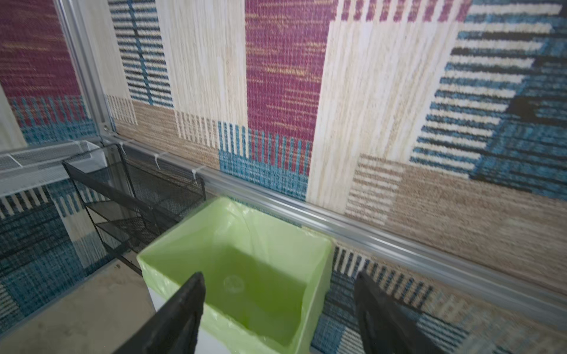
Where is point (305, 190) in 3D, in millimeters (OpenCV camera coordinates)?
(48, 28, 380)

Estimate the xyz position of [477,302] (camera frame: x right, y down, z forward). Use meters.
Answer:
(0.313, 0.190, 0.316)

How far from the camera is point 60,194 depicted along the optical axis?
21.99 inches

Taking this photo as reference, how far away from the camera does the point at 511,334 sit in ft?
1.017

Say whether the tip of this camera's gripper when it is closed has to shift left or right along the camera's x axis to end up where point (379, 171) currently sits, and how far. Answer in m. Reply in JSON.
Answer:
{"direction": "right", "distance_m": 0.152}

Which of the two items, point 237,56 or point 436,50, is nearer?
point 436,50

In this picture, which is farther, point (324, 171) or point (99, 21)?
point (99, 21)

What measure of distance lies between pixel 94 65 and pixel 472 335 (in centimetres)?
99.0

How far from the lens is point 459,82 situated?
8.87 inches

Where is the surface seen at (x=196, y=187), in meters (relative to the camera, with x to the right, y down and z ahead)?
(-0.194, 0.027, 0.461)

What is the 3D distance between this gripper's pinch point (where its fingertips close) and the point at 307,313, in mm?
220

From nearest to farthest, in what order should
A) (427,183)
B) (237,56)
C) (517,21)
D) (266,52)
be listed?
1. (517,21)
2. (427,183)
3. (266,52)
4. (237,56)

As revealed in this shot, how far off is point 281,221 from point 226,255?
17.9 cm

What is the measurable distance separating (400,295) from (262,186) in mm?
329

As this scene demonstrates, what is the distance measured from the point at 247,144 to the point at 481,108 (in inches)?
13.49

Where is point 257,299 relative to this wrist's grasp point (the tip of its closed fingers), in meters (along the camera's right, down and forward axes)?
(-0.055, 0.238, 0.397)

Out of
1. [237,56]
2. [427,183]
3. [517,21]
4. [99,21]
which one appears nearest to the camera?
[517,21]

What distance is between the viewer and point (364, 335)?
8.5cm

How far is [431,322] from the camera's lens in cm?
36.8

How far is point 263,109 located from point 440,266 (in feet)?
1.163

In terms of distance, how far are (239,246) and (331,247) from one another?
0.229 m

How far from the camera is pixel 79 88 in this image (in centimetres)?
53.8

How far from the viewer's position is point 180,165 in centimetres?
46.7

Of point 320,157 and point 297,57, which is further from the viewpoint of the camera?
point 320,157

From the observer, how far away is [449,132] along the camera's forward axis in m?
0.248

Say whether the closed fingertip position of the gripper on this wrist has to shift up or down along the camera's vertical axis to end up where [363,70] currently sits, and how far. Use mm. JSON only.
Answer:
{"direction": "up", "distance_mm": 179}

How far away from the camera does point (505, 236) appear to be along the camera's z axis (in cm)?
26.4
